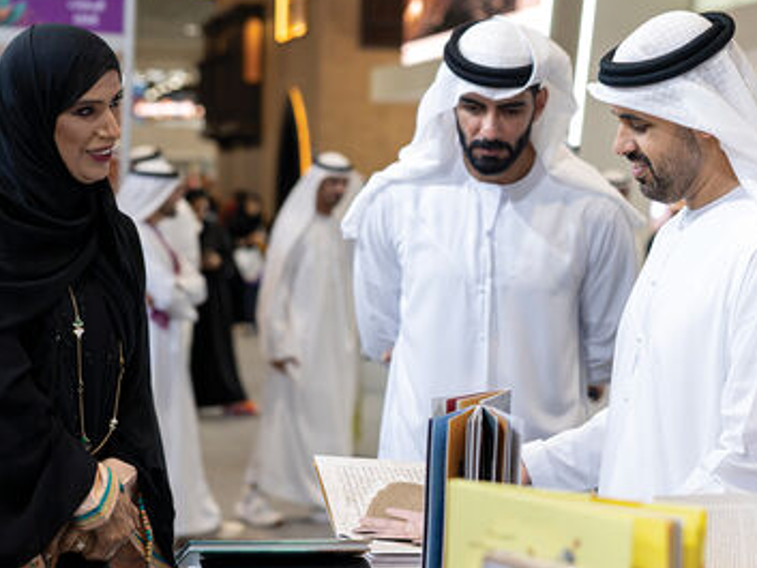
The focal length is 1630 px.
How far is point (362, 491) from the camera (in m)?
2.895
